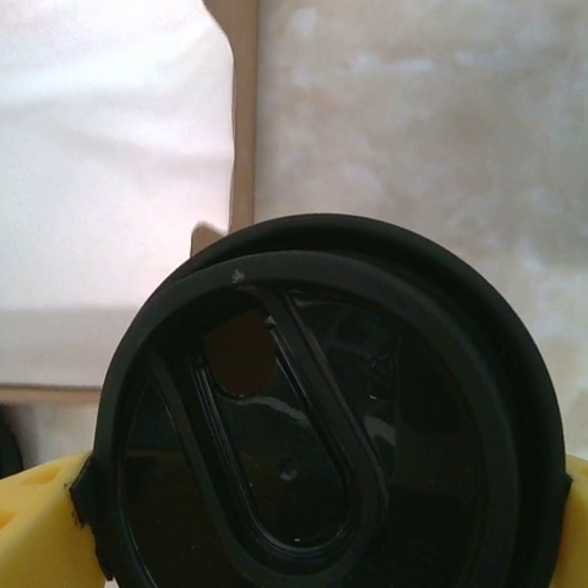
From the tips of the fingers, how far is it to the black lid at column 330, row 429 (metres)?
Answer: 0.024
